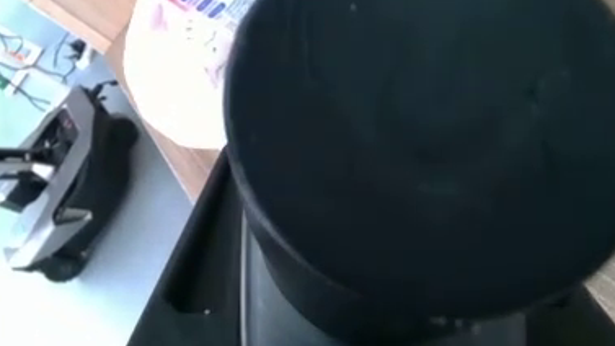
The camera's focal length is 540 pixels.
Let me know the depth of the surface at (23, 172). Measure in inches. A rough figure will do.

75in

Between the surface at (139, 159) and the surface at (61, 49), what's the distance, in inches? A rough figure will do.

49in

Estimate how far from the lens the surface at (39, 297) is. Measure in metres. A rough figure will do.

2.00m

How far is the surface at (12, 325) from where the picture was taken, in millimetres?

2068mm

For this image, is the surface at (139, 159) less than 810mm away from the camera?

no

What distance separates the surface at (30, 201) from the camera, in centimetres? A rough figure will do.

191cm

